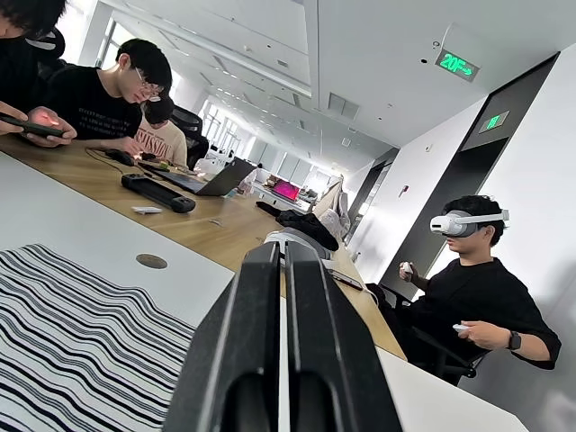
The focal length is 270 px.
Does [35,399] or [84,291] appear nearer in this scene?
[35,399]

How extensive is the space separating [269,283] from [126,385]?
0.244 metres

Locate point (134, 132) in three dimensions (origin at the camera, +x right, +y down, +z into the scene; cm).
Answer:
(-70.8, -46.7, 127.7)

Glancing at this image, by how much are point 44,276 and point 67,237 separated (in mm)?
114

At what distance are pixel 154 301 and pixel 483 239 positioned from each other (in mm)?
1253

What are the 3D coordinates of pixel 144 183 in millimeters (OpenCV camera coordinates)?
(-402, -141, 776)

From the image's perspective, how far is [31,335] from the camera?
23.7cm

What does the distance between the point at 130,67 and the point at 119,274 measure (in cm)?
100.7

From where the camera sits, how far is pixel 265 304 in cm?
6.6

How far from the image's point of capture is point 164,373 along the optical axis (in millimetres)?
264

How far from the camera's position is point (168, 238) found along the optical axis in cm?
56.4

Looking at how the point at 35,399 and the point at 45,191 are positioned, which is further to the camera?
the point at 45,191

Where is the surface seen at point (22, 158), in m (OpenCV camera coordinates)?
(-0.600, -0.169, 0.615)

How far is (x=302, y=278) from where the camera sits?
72 millimetres

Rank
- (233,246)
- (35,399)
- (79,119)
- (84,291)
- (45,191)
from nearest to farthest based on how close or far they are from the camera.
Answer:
(35,399)
(84,291)
(45,191)
(233,246)
(79,119)

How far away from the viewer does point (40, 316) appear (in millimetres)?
260

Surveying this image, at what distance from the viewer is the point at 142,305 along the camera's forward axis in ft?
1.110

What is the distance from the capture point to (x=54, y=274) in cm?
31.8

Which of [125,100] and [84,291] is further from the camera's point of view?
[125,100]

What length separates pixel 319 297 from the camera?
67 millimetres

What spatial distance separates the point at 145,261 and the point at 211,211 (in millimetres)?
477

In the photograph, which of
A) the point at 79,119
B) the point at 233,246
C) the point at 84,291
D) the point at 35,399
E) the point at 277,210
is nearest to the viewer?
the point at 35,399

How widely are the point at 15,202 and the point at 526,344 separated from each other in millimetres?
1368
